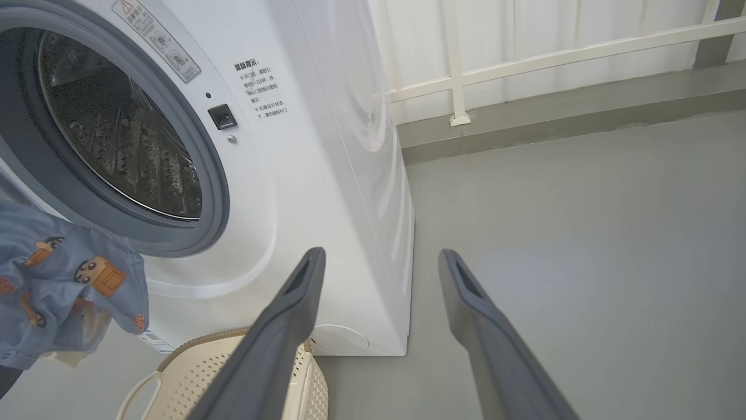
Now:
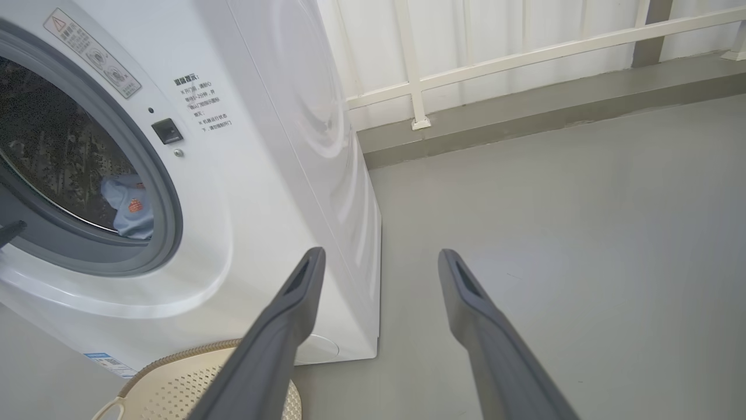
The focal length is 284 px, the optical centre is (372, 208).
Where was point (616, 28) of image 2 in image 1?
[679, 25]
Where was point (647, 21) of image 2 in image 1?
[716, 17]
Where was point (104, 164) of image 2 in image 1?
[153, 148]
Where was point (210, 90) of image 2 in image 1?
[268, 76]
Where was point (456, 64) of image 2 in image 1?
[500, 59]
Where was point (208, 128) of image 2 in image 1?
[264, 115]
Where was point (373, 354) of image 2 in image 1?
[402, 352]
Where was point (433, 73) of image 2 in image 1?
[475, 68]
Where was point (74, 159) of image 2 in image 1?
[127, 142]
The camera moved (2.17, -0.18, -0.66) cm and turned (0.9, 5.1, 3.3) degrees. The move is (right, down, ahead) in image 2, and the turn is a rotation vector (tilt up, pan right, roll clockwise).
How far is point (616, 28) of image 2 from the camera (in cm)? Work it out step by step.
Same point in image 1: (679, 25)
Lens distortion: too large to triangulate
Depth by eye ~ 87.2 cm
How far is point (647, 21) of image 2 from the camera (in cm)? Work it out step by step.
Same point in image 1: (716, 17)
Lens distortion: too large to triangulate
Depth by eye ~ 83.8 cm
